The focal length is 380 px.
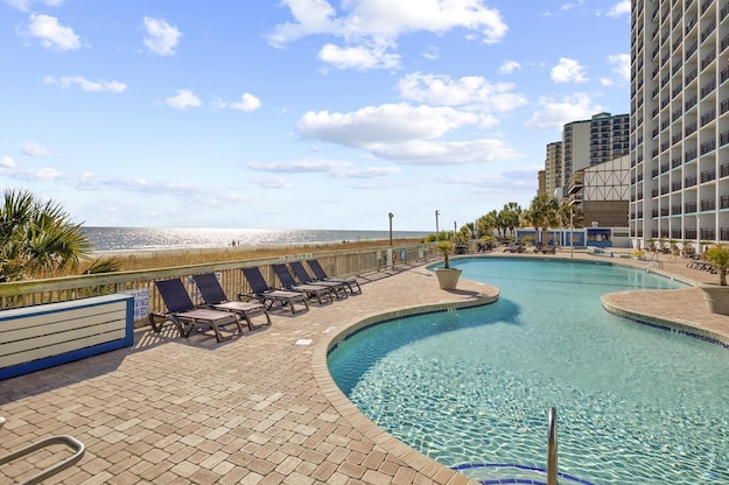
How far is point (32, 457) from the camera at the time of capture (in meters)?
3.29

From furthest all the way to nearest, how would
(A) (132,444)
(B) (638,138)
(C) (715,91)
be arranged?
(B) (638,138), (C) (715,91), (A) (132,444)

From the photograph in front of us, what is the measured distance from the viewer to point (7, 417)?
393cm

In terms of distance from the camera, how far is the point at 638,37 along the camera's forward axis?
45876 millimetres

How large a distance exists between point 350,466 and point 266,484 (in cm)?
68

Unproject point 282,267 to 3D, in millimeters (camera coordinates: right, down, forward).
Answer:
(-2358, 731, 10959)

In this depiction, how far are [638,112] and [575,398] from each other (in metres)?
53.6

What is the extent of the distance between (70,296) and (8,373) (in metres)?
1.73

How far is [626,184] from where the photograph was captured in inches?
2423

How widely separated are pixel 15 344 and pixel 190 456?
3526 millimetres

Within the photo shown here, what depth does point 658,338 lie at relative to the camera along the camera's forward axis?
813 centimetres

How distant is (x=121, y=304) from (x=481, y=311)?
8515 millimetres

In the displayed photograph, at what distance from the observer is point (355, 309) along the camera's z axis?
31.3 feet

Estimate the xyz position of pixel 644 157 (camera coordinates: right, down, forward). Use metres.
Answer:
(31.89, -9.61, 42.94)

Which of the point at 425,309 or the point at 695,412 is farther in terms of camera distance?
the point at 425,309

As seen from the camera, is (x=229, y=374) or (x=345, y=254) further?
(x=345, y=254)

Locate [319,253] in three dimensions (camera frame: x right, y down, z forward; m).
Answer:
(-1.60, 0.40, 13.32)

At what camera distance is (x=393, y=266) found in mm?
19559

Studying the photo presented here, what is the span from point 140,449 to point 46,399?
192 cm

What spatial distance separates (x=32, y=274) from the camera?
648 cm

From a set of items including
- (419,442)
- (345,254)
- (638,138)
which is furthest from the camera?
(638,138)

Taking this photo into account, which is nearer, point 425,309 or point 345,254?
point 425,309

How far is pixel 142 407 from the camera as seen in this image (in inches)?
165
